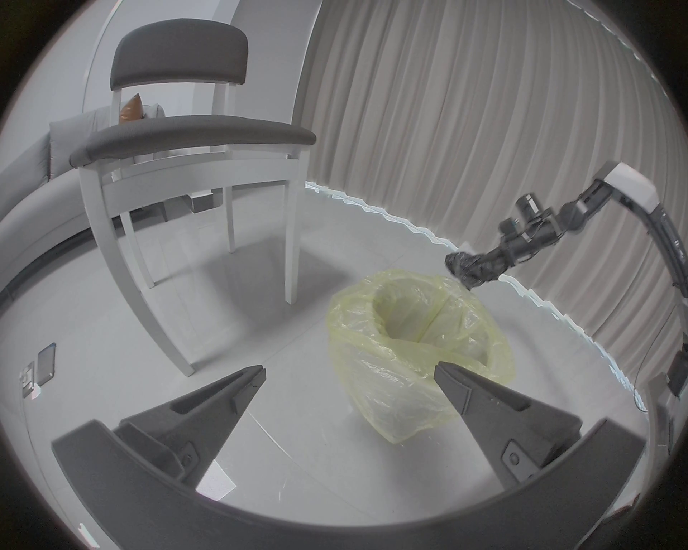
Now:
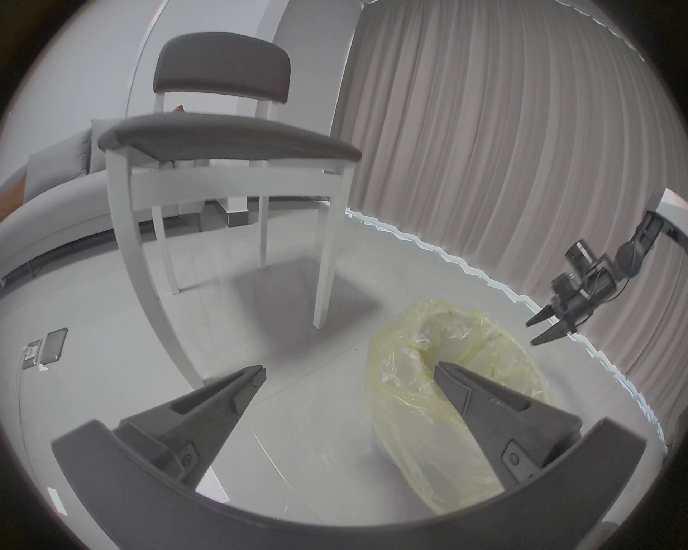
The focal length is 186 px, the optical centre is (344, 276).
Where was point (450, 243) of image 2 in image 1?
[416, 214]
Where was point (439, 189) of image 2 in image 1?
[405, 162]
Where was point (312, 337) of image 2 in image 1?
[286, 312]
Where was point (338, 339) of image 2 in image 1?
[310, 312]
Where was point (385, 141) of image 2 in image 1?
[350, 113]
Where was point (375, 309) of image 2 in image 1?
[343, 281]
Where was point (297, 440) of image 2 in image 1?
[282, 406]
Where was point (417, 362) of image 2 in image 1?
[370, 322]
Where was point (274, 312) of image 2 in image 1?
[248, 293]
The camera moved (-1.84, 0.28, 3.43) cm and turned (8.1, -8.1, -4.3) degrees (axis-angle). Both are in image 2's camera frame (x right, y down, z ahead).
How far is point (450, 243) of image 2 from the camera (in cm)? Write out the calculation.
Same point in image 1: (416, 214)
Lens distortion: too large to triangulate
Depth by eye ≈ 127.9 cm
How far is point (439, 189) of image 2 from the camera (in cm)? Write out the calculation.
Same point in image 1: (405, 162)
Lens distortion: too large to triangulate
Depth by eye ≈ 122.2 cm
